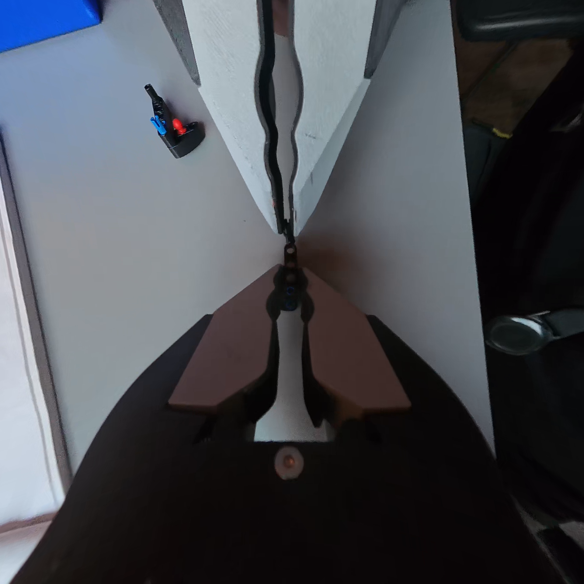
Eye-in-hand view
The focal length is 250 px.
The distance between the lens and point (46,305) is 0.164 meters.
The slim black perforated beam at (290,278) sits 0.132 meters from the camera.
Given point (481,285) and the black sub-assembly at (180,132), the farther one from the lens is point (481,285).
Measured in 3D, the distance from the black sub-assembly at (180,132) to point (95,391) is 0.174 meters.
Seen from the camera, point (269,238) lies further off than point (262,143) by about 0.061 meters.
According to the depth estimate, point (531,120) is 0.237 meters from the camera.
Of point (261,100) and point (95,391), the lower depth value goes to point (261,100).
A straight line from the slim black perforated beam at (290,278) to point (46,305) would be 0.168 meters long.
